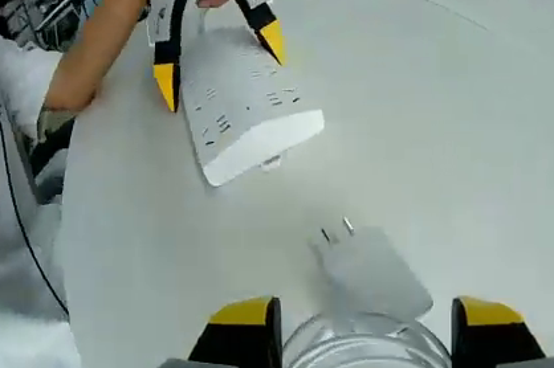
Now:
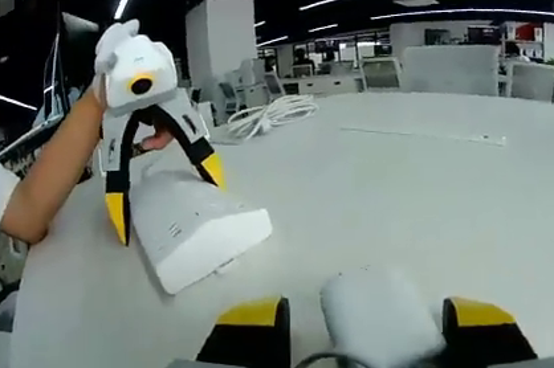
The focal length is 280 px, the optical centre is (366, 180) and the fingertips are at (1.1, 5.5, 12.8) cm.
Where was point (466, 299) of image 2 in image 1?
[475, 299]
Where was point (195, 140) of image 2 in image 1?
[255, 6]
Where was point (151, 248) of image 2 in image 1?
[198, 137]
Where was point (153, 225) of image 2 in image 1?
[202, 110]
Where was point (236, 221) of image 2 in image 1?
[287, 123]
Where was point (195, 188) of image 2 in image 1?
[252, 60]
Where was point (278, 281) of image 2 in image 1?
[320, 188]
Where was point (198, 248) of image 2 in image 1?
[244, 148]
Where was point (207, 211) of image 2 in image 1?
[259, 106]
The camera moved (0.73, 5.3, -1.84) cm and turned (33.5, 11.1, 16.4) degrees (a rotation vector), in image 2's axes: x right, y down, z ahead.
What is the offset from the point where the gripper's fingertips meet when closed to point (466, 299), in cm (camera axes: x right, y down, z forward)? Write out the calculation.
Match in image 1: (475, 299)
Lens distortion: large, but it has little effect on this depth
Without the rotation = (475, 299) rotated by (-33.5, -11.1, -16.4) degrees = (528, 510)
Shift in y = 510 - 299 = 211 px
Pixels from centre = 510 - 180 = 330 px
Depth = (focal length * move down - pixels from centre * move ahead) / shift = (280 * 5.3 - 330 * (-1.84)) / 211 = (1484 - (-607.2)) / 211 = 2091.2 / 211 = 9.9 cm
Right of the camera ≈ 4.0 cm
Down from the camera ≈ 4.8 cm
Offset = (right, down, depth) - fingertips = (4.0, 4.8, 9.9) - (1.1, 5.5, 12.8) = (2.9, -0.7, -2.9) cm
If I closed now, would that point be between the fingertips? maybe
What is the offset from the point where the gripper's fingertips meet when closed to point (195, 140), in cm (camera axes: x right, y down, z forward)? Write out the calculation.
Match in image 1: (255, 6)
Lens distortion: too large to triangulate
Depth by eye ≈ 24.0 cm
Right of the camera ≈ -17.1 cm
Down from the camera ≈ -4.0 cm
Offset = (right, down, depth) - fingertips = (-17.1, -4.0, 24.0) - (1.1, 5.5, 12.8) = (-18.2, -9.5, 11.2) cm
If I closed now, would that point be between the fingertips? no
